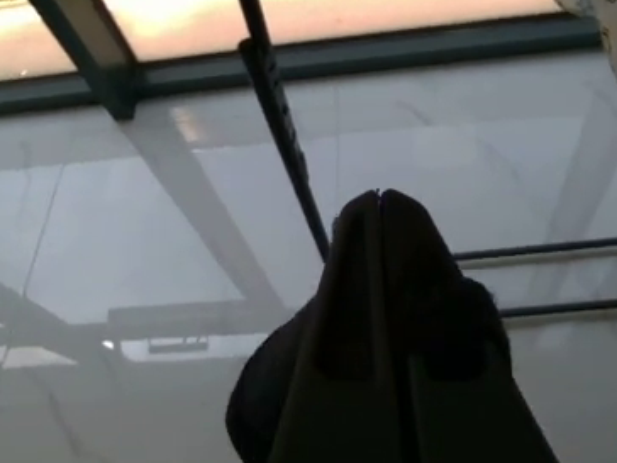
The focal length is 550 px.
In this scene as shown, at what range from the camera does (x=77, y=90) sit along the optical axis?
1.503 metres

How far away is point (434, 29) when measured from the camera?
139.6cm

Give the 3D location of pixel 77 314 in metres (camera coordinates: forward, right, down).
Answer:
(1.338, -0.546, 0.197)

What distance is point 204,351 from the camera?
1.257 m

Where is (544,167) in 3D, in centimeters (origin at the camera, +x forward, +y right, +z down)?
(126.9, 55.4, -15.1)

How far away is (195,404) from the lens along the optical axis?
4.001 feet

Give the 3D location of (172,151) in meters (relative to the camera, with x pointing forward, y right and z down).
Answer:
(1.471, -0.356, -0.210)

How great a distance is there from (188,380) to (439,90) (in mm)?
930

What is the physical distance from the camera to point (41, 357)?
131.6cm

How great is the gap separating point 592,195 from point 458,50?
48.6 cm

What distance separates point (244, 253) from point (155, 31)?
61.3cm

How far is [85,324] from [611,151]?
1294 millimetres

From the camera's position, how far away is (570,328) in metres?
1.128

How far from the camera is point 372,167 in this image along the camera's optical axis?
135.2 centimetres

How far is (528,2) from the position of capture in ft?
4.411

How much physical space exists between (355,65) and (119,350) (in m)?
0.899

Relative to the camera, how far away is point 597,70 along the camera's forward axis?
4.415 feet

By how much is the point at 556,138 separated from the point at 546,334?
0.477 meters
